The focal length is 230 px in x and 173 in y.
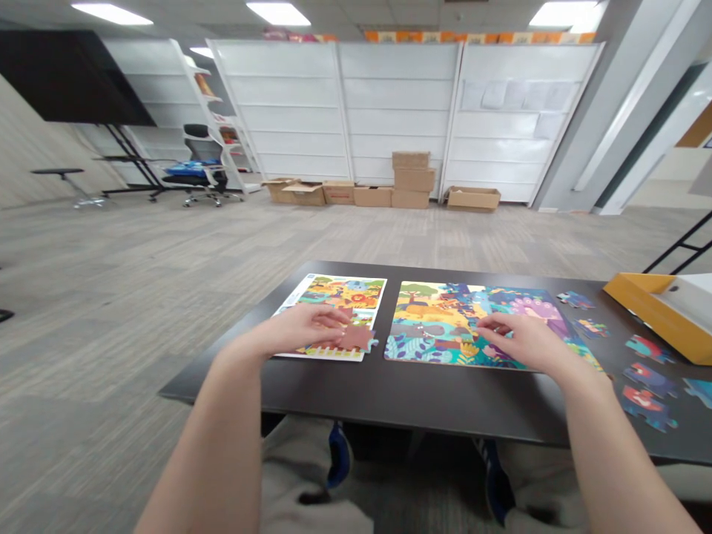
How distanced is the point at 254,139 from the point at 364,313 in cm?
338.5

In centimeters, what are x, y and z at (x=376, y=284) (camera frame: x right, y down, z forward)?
(4.8, 5.1, 49.7)

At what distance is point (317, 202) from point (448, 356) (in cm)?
290.1

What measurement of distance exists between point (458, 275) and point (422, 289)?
43.41 inches

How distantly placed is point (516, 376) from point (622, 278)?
0.37 metres

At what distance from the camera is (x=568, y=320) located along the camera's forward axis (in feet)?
1.09

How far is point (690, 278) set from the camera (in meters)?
0.32

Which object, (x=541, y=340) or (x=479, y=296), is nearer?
(x=541, y=340)

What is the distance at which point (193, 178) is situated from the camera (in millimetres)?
2890

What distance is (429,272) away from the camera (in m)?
1.47

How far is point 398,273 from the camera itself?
151.3 centimetres

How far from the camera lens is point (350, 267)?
5.327ft

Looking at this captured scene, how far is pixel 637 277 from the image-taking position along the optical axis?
345 mm

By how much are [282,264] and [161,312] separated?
0.67 meters

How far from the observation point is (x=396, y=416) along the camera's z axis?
0.27 metres

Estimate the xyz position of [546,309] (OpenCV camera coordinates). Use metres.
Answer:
(0.358, 0.107, 0.362)

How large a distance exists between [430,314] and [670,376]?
0.36 metres

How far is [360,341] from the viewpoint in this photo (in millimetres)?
355

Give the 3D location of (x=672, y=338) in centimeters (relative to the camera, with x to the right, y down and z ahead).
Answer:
(50.4, 15.3, 25.8)
